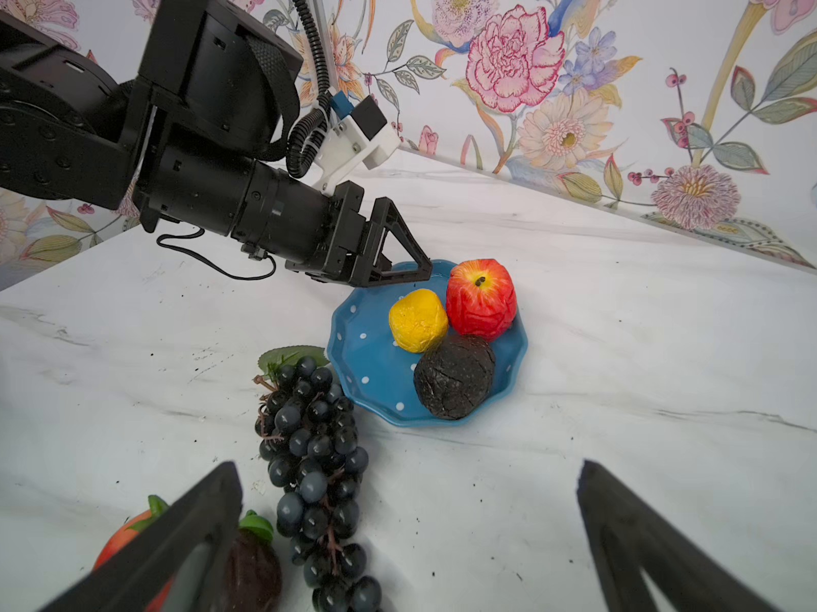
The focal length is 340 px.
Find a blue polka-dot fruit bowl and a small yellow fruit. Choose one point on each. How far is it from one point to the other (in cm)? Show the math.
Blue polka-dot fruit bowl: at (353, 339), depth ≈ 36.1 cm
Small yellow fruit: at (417, 320), depth ≈ 31.3 cm
Offset across the image ≈ 7.0 cm
Depth offset = 36.1 - 31.3 = 4.8 cm
Straight-line distance = √(offset across the image² + depth offset²) = √(7.0² + 4.8²) = 8.5 cm
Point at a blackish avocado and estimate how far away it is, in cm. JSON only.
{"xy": [454, 384], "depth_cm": 26.2}
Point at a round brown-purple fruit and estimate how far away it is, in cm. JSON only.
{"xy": [252, 572], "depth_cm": 20.3}
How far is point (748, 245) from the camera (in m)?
0.44
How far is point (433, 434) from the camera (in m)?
0.30
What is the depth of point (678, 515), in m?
0.24
